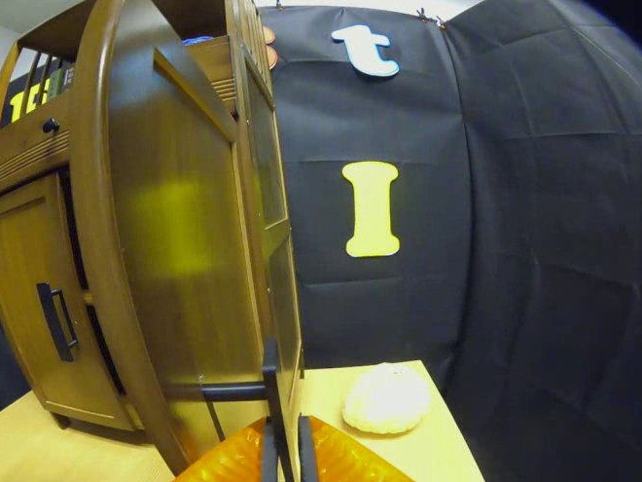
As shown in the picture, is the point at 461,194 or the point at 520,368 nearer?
the point at 520,368

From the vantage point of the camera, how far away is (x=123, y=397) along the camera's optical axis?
0.39 meters

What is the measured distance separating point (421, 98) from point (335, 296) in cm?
79.1

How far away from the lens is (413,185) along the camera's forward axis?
91.9 centimetres

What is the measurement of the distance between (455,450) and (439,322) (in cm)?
60.7

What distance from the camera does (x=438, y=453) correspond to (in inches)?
15.72

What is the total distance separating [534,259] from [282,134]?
2.624 ft

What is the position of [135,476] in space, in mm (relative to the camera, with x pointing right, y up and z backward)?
(-329, -486, -335)

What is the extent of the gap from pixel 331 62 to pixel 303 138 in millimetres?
332

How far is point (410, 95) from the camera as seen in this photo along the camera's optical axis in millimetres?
904

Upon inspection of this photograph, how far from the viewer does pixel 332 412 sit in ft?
1.87

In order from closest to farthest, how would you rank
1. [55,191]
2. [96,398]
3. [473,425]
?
1. [55,191]
2. [96,398]
3. [473,425]

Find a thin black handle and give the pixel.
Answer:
(270, 408)

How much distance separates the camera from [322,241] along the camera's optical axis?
0.89m

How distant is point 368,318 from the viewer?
0.94m

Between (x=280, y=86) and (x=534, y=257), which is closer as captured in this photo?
(x=534, y=257)

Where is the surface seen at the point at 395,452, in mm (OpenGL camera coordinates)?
(150, -413, -422)

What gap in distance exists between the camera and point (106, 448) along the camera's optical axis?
15.66 inches
